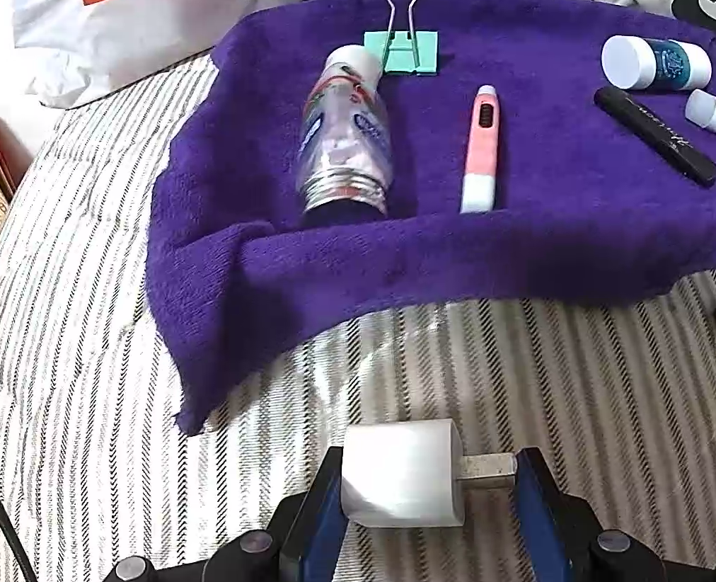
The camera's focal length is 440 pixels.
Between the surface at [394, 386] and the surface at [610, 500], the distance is 8 centimetres.
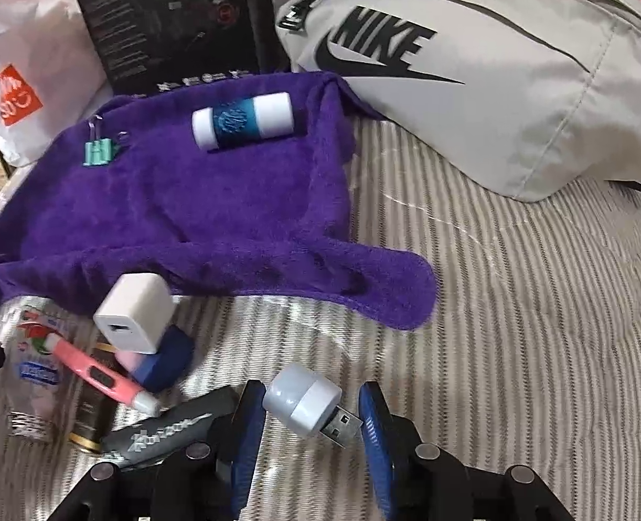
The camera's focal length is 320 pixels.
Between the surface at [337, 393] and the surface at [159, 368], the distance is 9 centimetres.
